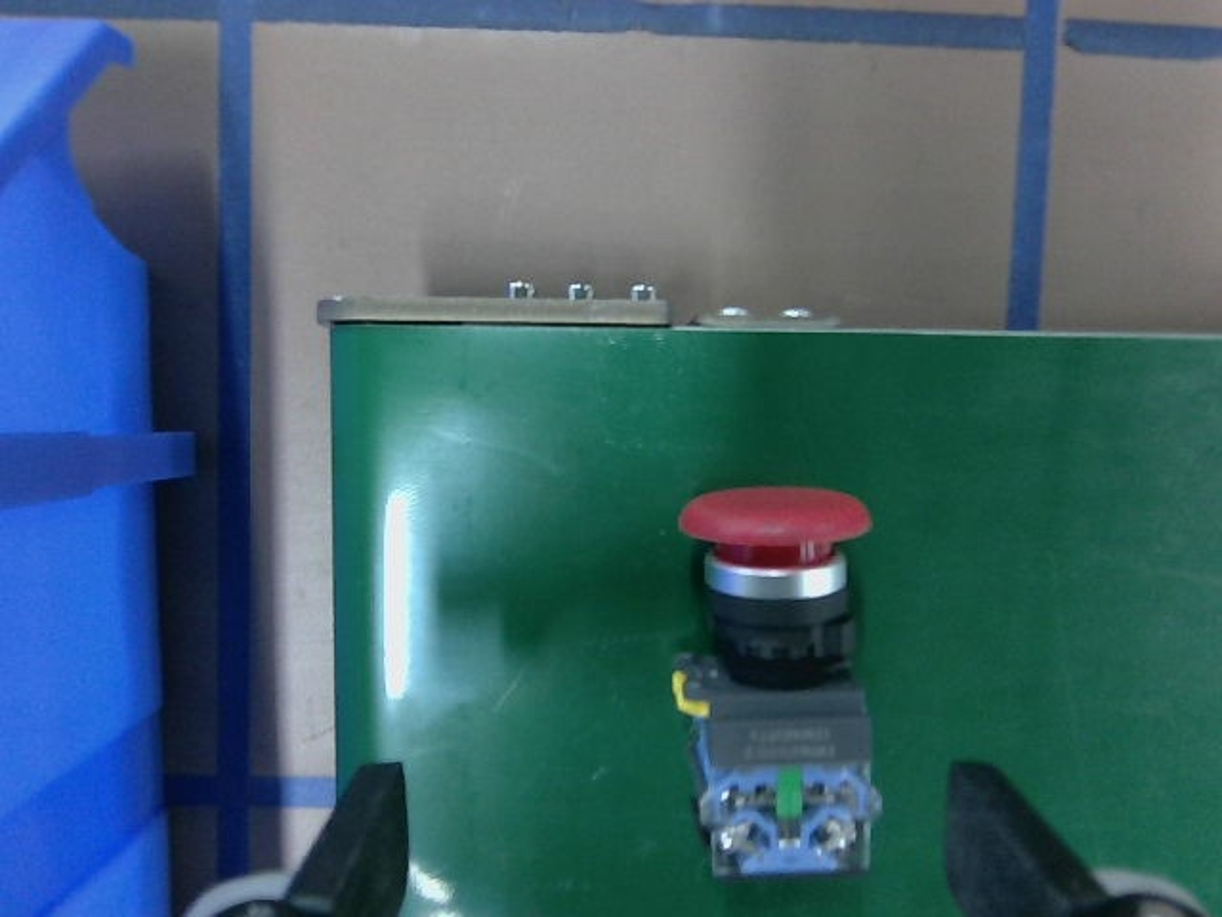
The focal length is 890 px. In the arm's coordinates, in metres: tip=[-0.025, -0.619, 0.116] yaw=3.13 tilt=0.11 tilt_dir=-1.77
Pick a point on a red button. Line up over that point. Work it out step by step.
Red button: at (757, 526)
Going straight down, the gripper lands at: (666, 703)
Error right in the picture ≈ 0.020 m
Error up in the picture ≈ 0.042 m
Picture right, in the arm's axes = (cos(yaw), sin(yaw)) = (cos(3.13), sin(3.13)) = (-1.000, 0.012)
Picture up, in the arm's axes = (-sin(yaw), cos(yaw)) = (-0.012, -1.000)
Move = error right · picture right + error up · picture up = 0.020 · (-1.000, 0.012) + 0.042 · (-0.012, -1.000) = (-0.021, -0.042) m
Goal = tip + move = (-0.025, -0.619) + (-0.021, -0.042) = (-0.046, -0.661) m
Length of the move = √((-0.021)² + (-0.042)²) = 0.047 m
Lined up to begin with (within 0.02 m)? 0.047 ≥ 0.02, so no
